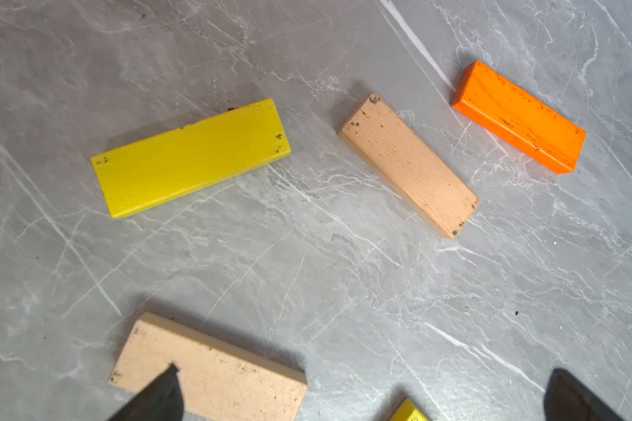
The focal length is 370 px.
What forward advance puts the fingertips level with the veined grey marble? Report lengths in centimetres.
approximately 13.0 cm
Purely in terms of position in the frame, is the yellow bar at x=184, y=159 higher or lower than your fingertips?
higher
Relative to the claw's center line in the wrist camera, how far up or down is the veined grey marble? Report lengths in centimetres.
5.8 cm up
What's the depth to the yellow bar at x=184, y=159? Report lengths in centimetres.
approximately 18.5 cm
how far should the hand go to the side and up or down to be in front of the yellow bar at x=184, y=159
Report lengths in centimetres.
9.1 cm to the left and 1.3 cm up
